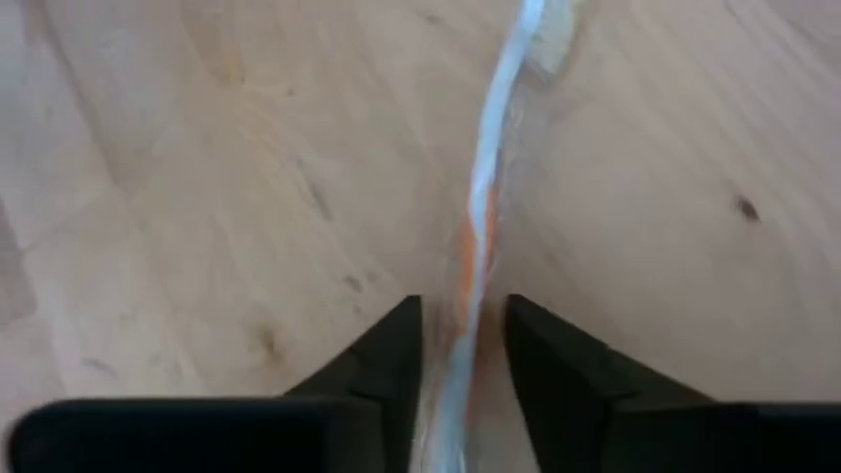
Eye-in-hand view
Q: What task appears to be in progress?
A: Apparently grasping or placing a slender object.
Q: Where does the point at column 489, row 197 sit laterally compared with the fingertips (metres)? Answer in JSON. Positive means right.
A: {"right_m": 0.007}
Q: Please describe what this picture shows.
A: A slender, partly clear object with a pale blue-white strip and an orange section lies on a light wooden surface, between two dark gripper fingers at the bottom of the view.
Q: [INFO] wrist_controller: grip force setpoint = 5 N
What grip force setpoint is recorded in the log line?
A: 5 N
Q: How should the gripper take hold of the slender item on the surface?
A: Gently, closing the fingers across its narrow sides.
